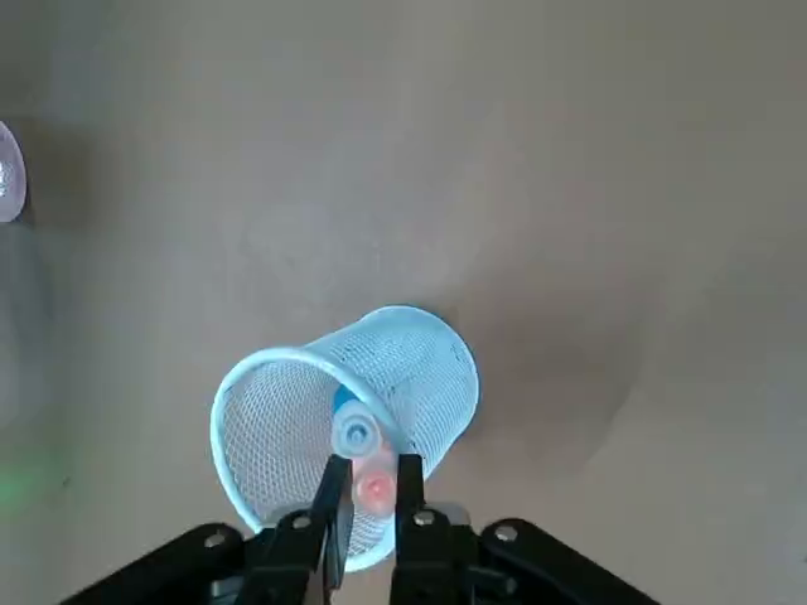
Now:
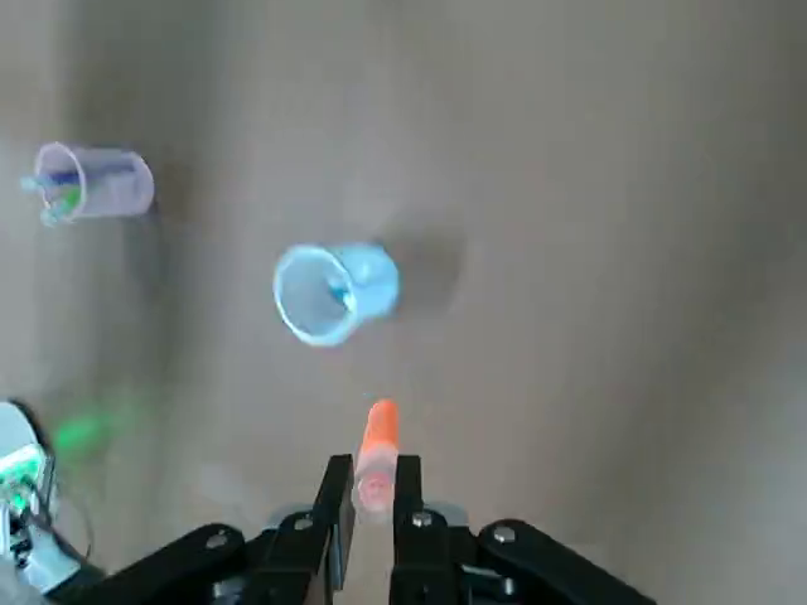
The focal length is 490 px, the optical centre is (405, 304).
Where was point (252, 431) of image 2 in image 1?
out of view
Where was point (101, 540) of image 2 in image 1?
out of view
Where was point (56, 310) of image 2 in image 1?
out of view
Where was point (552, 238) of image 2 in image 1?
out of view
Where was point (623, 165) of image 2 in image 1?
out of view
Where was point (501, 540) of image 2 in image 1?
on the gripper
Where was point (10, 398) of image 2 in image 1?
out of view
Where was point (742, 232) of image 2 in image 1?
out of view
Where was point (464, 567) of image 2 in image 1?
on the gripper
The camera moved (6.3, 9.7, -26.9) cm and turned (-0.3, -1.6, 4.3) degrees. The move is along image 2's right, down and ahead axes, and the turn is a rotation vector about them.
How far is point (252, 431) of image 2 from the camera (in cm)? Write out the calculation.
Same point in image 1: out of view, so can't triangulate
Depth by eye: about 65.7 cm
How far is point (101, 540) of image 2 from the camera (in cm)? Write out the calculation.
Same point in image 1: out of view, so can't triangulate
Depth by eye: about 88.4 cm
